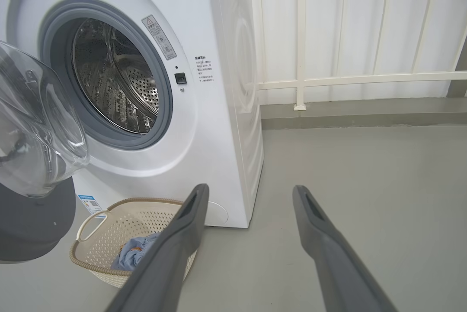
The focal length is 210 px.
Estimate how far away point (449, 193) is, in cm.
63.6
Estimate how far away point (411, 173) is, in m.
0.74
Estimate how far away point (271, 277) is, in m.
0.50
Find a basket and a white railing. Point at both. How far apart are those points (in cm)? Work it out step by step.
Basket: pixel (140, 223), depth ≈ 64.0 cm
White railing: pixel (356, 78), depth ≈ 106.2 cm
Offset across the image ≈ 105.6 cm
Depth offset = 106.2 − 64.0 = 42.2 cm
Total distance = √(offset across the image² + depth offset²) = √(105.6² + 42.2²) = 113.7 cm
